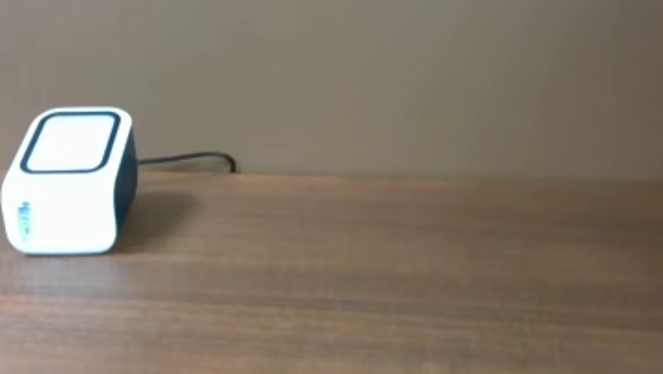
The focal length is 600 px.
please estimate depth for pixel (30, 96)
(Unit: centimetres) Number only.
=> 61.5
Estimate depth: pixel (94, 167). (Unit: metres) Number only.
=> 0.482
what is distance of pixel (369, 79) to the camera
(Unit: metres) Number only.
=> 0.593
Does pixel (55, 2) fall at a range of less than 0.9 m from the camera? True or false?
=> true
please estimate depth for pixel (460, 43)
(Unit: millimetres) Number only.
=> 574
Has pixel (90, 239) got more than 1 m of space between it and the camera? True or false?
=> false
